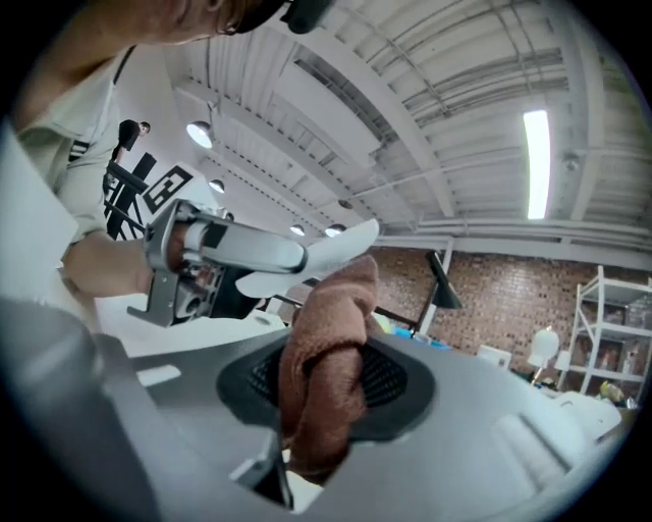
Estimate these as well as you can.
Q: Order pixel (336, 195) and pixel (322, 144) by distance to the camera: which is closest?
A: pixel (322, 144)
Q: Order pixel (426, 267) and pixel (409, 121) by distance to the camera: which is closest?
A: pixel (409, 121)
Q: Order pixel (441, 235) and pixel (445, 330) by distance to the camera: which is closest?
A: pixel (445, 330)
